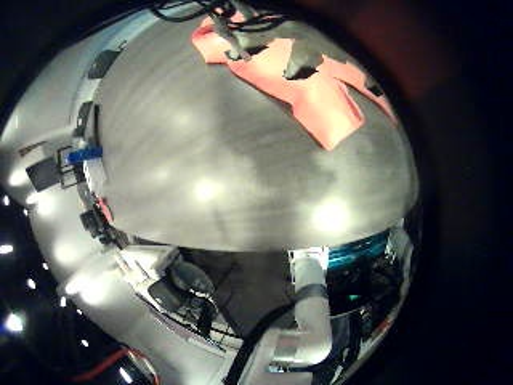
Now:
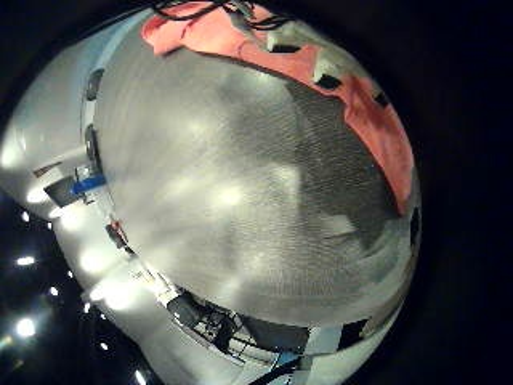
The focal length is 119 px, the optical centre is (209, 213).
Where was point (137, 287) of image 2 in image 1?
[111, 281]
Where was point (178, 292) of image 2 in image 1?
[159, 276]
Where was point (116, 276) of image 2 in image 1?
[91, 268]
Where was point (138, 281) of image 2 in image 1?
[113, 273]
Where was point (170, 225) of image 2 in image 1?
[188, 175]
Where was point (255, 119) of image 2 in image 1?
[257, 114]
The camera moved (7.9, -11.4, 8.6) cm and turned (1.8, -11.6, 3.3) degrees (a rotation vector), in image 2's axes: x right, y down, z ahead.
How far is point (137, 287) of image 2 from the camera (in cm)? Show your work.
Same point in image 1: (111, 281)
Lens distortion: too large to triangulate
Depth ≈ 381.3 cm
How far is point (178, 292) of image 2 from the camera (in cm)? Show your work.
Same point in image 1: (159, 276)
Lens distortion: too large to triangulate
Depth ≈ 116.6 cm
